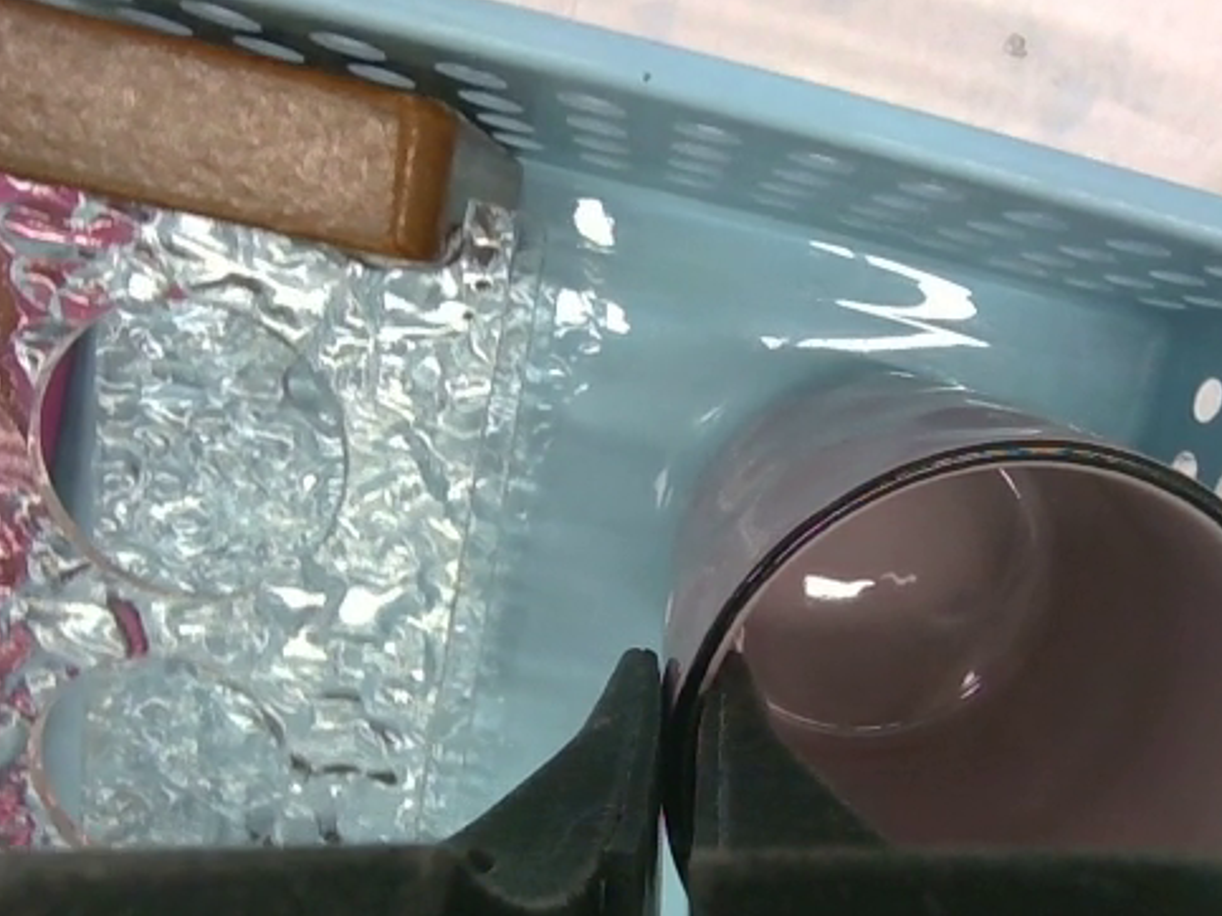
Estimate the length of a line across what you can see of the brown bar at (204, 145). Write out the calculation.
Real size ≈ 1.8 cm
Edge pixels: (190, 210), (227, 50)
Apparent size = sqrt((227 - 190)^2 + (210 - 50)^2) = 164 px
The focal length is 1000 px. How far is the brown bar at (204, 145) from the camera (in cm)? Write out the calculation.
Depth = focal length * real size / apparent size = 1000 * 1.8 / 164 = 11.0 cm
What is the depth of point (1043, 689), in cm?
19.4
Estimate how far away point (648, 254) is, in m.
0.19
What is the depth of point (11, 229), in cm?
12.1
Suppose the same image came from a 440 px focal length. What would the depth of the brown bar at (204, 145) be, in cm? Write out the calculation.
Depth = focal length * real size / apparent size = 440 * 1.8 / 164 = 4.8 cm
